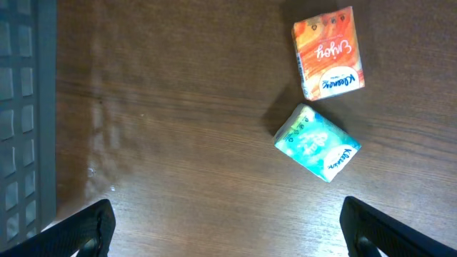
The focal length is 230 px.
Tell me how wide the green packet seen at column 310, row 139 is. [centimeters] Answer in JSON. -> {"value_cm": 5}
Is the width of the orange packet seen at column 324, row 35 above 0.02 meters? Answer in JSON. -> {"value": true}
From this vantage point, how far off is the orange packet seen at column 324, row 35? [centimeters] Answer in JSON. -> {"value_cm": 21}
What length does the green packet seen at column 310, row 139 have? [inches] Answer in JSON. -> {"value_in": 3}
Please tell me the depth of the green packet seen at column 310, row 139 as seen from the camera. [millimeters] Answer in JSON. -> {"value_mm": 235}
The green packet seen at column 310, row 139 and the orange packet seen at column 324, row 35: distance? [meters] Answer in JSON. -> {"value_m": 0.10}
